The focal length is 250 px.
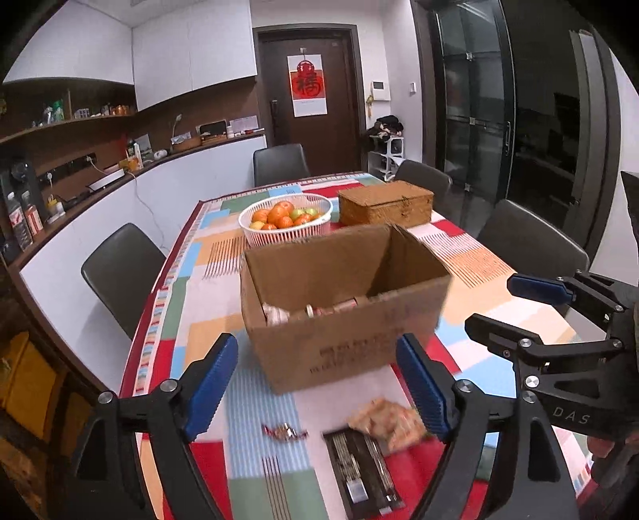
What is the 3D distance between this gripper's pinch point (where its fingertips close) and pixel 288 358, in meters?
0.14

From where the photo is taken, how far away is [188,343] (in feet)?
1.29

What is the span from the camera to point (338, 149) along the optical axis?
234.3cm

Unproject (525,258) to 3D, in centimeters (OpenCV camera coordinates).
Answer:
(57.9, -3.8, 49.7)

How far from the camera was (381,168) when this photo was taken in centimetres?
218.0

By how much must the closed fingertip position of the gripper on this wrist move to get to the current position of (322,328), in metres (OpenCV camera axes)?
(0.005, 0.020, 0.105)

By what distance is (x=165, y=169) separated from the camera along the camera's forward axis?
1.61 m

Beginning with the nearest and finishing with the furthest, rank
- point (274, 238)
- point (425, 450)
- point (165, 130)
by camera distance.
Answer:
point (425, 450)
point (274, 238)
point (165, 130)

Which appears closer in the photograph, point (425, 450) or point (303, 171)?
point (425, 450)

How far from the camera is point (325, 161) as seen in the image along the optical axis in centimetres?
239.1

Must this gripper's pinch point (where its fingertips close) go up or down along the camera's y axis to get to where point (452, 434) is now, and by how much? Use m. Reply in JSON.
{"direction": "down", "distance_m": 0.017}

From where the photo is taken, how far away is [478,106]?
1.09 meters

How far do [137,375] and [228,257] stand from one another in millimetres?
386

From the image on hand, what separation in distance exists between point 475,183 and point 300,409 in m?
1.83

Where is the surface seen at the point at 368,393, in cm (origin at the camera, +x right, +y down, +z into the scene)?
(7.0, 16.4, 30.0)

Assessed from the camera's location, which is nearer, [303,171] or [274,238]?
[274,238]

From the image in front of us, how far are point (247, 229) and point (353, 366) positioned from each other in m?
0.42

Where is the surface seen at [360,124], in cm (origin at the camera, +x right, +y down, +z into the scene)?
(42.3, -144.7, 207.8)

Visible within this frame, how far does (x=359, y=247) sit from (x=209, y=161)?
1824 mm

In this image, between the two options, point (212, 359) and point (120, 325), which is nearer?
point (212, 359)

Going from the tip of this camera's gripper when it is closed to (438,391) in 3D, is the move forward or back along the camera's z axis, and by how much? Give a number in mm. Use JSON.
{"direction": "back", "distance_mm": 58}

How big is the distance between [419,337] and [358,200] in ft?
1.36

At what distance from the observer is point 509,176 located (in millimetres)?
1073

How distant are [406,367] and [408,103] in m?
2.34

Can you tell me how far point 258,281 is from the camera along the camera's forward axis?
1.180 feet

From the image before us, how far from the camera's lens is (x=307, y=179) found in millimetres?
1164

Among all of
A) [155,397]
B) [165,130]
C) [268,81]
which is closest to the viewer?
[155,397]
